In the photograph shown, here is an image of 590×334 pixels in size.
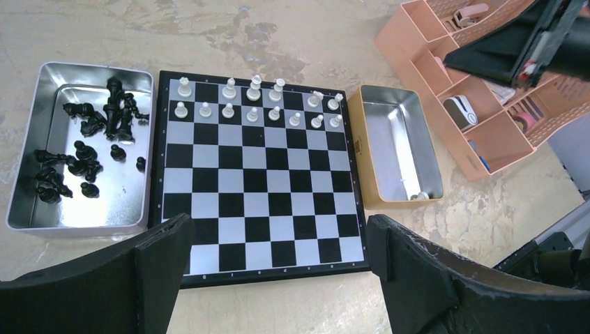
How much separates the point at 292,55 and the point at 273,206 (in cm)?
26.8

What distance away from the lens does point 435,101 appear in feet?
1.715

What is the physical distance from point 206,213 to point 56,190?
164 millimetres

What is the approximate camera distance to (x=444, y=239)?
1.547 ft

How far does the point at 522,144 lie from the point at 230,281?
1.642 ft

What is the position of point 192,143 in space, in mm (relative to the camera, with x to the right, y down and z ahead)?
(-131, -30, 387)

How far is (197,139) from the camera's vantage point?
39.0 centimetres

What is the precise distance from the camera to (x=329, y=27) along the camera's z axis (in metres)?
0.559

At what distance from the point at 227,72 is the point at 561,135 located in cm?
73.0

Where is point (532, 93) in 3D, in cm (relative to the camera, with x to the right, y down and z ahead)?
(52.5, -16.2, 64.9)

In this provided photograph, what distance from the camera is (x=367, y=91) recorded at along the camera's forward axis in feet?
1.585

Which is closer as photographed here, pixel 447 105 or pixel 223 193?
pixel 223 193

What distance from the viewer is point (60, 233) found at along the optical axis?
0.307 m

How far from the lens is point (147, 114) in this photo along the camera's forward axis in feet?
1.282

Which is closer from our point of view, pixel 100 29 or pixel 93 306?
pixel 93 306

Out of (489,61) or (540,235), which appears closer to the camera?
(489,61)

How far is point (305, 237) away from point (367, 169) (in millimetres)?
132

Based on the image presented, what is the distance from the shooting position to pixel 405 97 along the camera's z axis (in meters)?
0.510

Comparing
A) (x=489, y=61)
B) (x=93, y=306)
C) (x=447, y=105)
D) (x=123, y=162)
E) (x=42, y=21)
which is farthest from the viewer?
(x=447, y=105)

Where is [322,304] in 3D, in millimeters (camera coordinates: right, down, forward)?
(35, 177, 381)

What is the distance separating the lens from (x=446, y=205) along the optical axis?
1.630 feet

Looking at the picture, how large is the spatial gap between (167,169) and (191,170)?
28 millimetres

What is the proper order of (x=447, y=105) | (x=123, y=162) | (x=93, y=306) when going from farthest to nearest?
(x=447, y=105)
(x=123, y=162)
(x=93, y=306)
